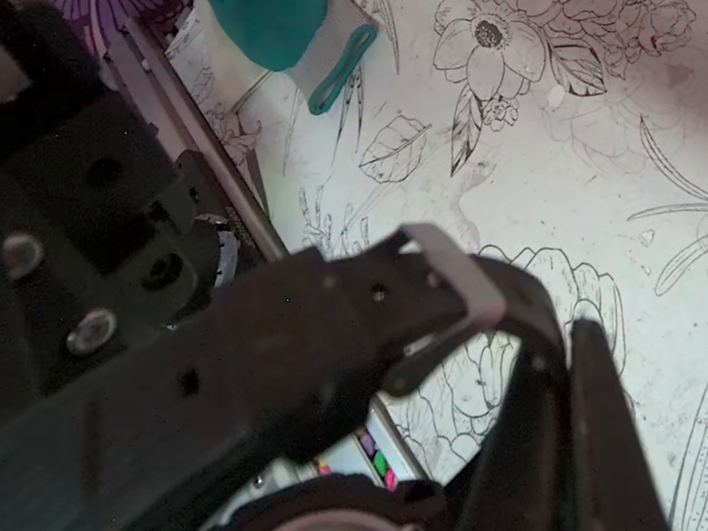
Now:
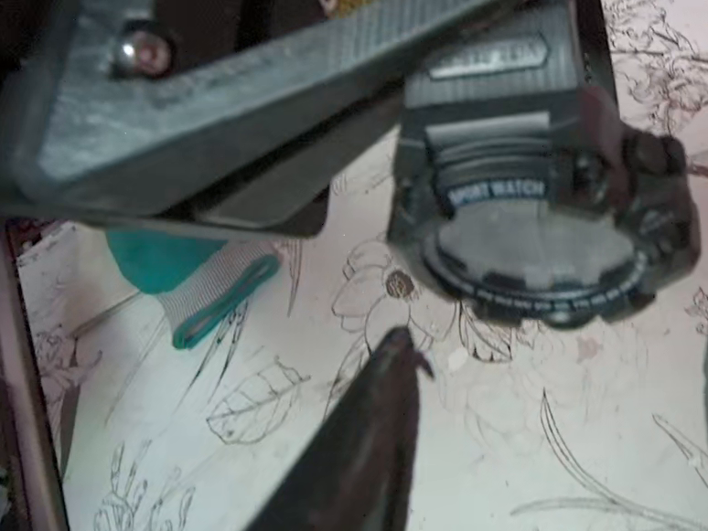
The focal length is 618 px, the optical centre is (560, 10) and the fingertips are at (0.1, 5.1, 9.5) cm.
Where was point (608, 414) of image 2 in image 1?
[705, 130]
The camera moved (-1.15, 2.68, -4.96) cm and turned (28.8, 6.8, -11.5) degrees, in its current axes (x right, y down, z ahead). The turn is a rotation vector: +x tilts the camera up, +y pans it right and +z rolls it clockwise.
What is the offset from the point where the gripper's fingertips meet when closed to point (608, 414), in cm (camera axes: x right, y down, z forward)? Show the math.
Match in image 1: (705, 130)
Lens distortion: small, but non-square pixels can throw off triangulation
Depth: about 28.8 cm
Right of the camera: about 2.3 cm
Down from the camera: about 17.6 cm
Offset = (right, down, depth) - fingertips = (2.3, 17.6, 28.8) - (0.1, 5.1, 9.5) = (2.2, 12.5, 19.3) cm
Would closing now pinch that exact spot? no
